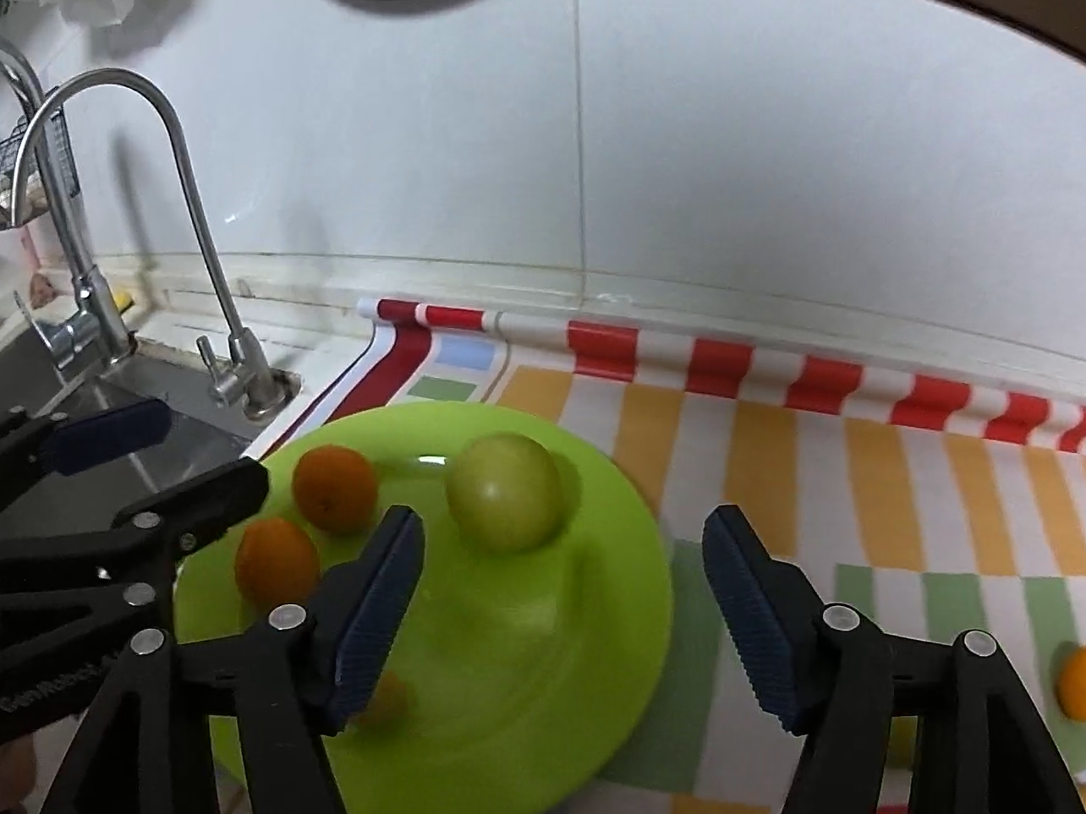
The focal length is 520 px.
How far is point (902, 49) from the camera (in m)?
0.181
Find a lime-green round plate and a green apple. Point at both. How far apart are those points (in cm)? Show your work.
Lime-green round plate: pixel (529, 662), depth ~ 17.6 cm
Green apple: pixel (501, 486), depth ~ 20.5 cm
Gap across the image ~ 6.5 cm
Depth gap = 20.5 - 17.6 = 2.9 cm
Straight-line distance = sqrt(gap across the image**2 + depth gap**2) = sqrt(6.5**2 + 2.9**2) = 7.1 cm
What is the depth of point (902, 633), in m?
0.172
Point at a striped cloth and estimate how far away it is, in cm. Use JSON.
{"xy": [938, 505], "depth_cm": 22.4}
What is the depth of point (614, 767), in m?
0.145
